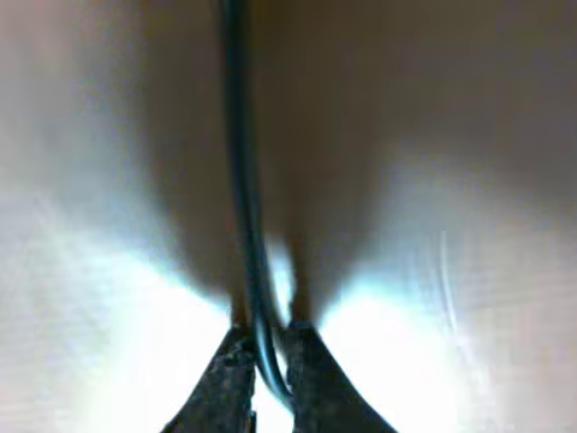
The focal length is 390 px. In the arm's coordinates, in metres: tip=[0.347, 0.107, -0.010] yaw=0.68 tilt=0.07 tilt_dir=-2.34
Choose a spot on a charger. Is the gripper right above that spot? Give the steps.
Charger: at (238, 168)
Where the gripper would land: (260, 353)
Gap right in the image ≈ -0.004 m
Gap up in the image ≈ 0.047 m
Image right, in the arm's axes = (cos(yaw), sin(yaw)) = (cos(0.68), sin(0.68)) = (0.778, 0.629)
Image up, in the arm's axes = (-sin(yaw), cos(yaw)) = (-0.629, 0.778)
Move = gap right × image right + gap up × image up = -0.004 × (0.778, 0.629) + 0.047 × (-0.629, 0.778) = (-0.033, 0.034) m
Goal = tip + move = (0.347, 0.107) + (-0.033, 0.034) = (0.314, 0.141) m
Distance to move = √((-0.033)² + 0.034²) = 0.047 m
Lined up (within 0.02 m)? 0.047 ≥ 0.02, so no
